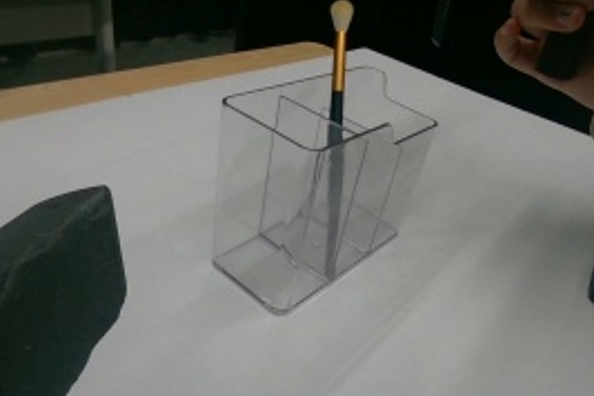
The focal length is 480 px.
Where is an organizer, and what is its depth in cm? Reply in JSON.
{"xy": [314, 194], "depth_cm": 22.1}
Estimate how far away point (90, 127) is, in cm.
38.8
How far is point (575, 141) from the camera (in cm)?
57.7
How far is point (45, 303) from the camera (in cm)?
6.6
